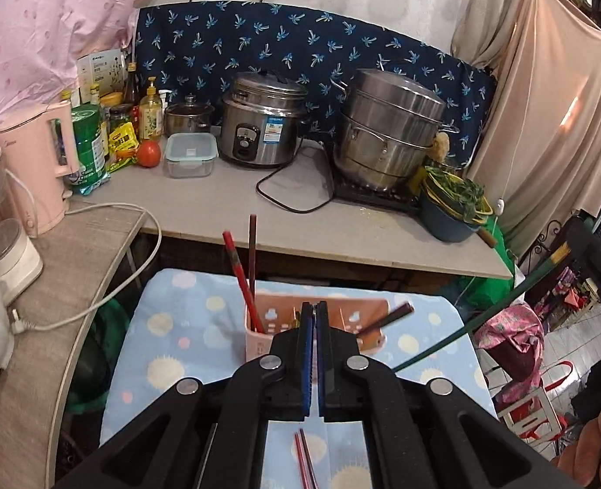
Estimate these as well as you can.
How much further from the lens than the red chopstick @ x=242, y=280 is the tabletop @ x=174, y=349, in centimeters?
8.5
Estimate how far point x=507, y=272 lies from the tabletop @ x=174, y=349 in the physical scene. [centimeters]
92.9
camera to point x=417, y=189 distance pls
[centimeters]
78.6
Calculate the distance from the red chopstick @ x=242, y=280 to point x=391, y=187. [centimeters]
58.6
